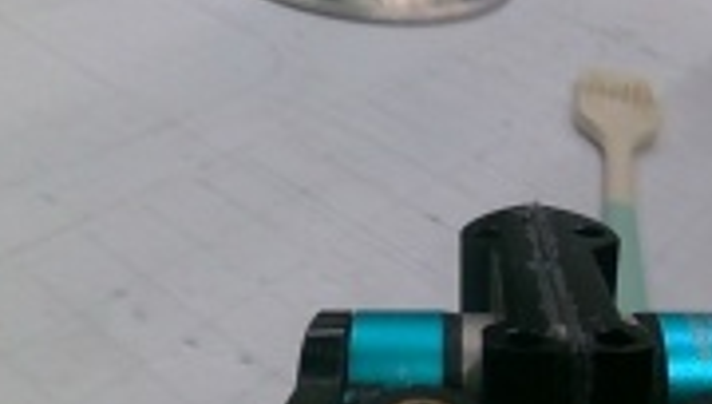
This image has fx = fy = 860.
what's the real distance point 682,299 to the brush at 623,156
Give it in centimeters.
Approximately 7.7 centimeters
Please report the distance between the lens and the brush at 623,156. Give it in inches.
Approximately 11.9 inches
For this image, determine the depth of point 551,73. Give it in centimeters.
Approximately 35.3 centimeters
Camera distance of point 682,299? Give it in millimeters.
Approximately 241 millimeters
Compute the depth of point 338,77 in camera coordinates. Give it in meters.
Approximately 0.332 meters
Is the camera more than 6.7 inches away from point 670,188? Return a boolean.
True
